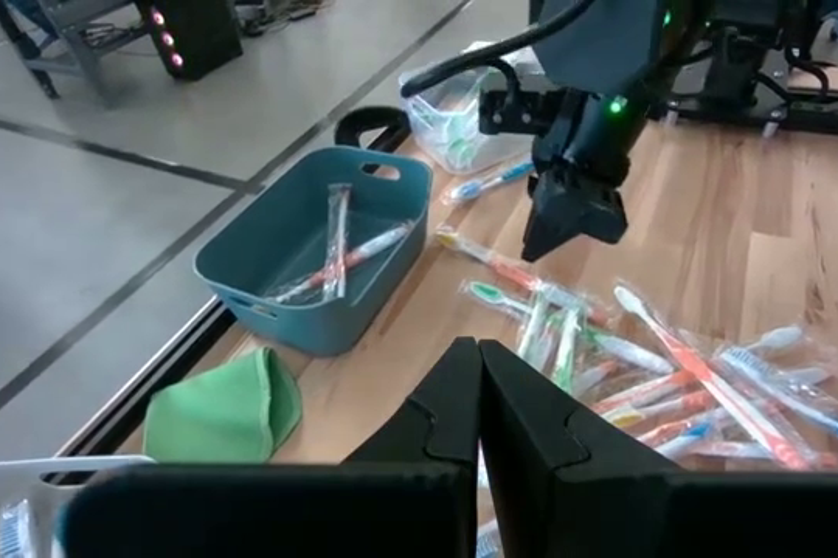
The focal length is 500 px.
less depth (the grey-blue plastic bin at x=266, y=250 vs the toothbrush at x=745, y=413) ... toothbrush
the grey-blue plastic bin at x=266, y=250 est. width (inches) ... 8.6
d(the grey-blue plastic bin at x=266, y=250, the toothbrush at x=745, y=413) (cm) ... 40.9
